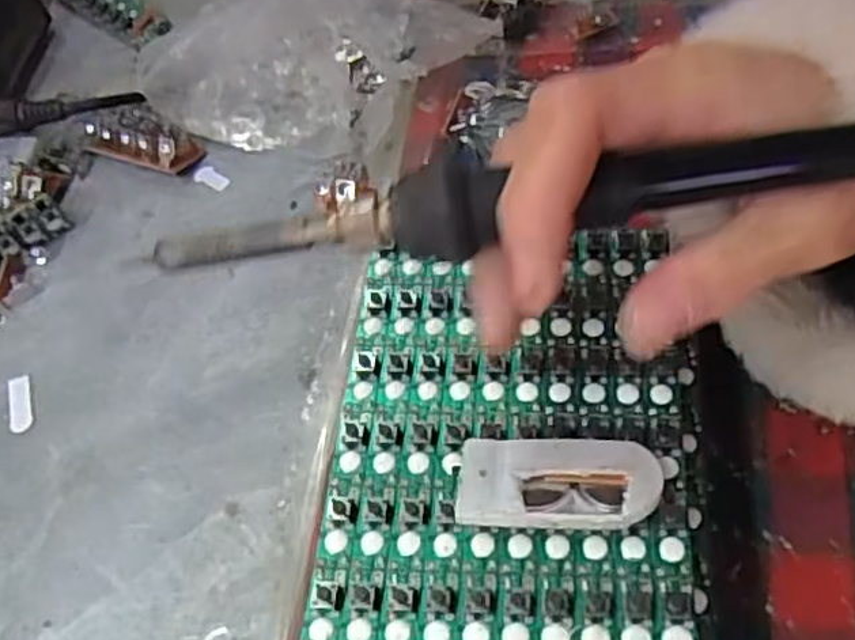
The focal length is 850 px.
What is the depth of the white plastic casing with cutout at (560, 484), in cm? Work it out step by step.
Opposite edges: (458, 481), (664, 487)
Real size: about 5.3 cm
Size in pixels = sqrt((664 - 458)^2 + (487 - 481)^2) = 206 px
Distance from the camera = focal length * real size / size in pixels = 850 * 5.3 / 206 = 21.9 cm
